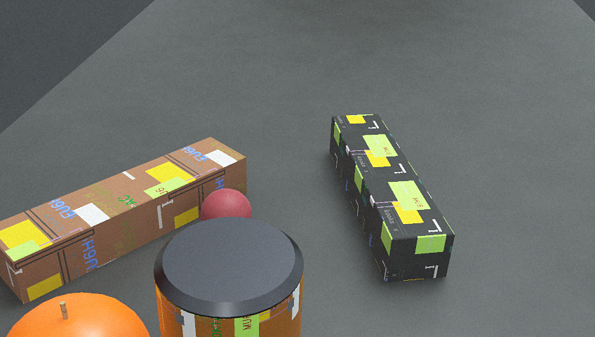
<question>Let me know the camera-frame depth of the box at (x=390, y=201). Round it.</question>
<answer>0.45m</answer>
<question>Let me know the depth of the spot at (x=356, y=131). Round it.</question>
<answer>0.54m</answer>
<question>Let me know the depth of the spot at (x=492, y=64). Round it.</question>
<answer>0.81m</answer>
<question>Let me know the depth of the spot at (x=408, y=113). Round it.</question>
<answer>0.67m</answer>
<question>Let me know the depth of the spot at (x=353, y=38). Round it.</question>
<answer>0.88m</answer>
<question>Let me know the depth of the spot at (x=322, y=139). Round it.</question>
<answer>0.61m</answer>
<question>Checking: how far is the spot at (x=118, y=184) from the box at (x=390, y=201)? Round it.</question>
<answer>0.21m</answer>
